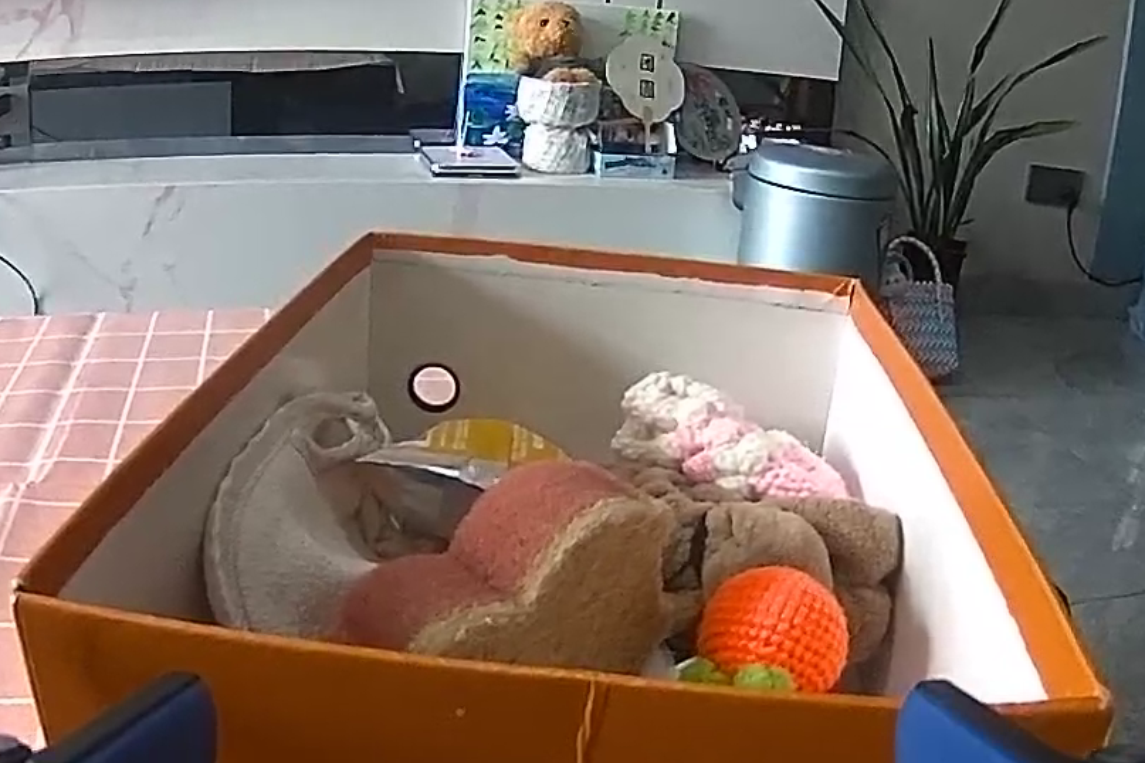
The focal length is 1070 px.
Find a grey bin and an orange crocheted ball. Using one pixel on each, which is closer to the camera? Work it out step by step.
Grey bin: pixel (817, 210), depth ≈ 158.6 cm
Orange crocheted ball: pixel (771, 614), depth ≈ 28.0 cm
Depths: 28.0 < 158.6
Closer: orange crocheted ball
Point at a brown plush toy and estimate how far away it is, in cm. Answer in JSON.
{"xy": [542, 31], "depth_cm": 173.0}
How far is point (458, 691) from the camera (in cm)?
17.8
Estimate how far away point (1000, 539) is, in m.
0.246
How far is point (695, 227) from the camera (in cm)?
179.2
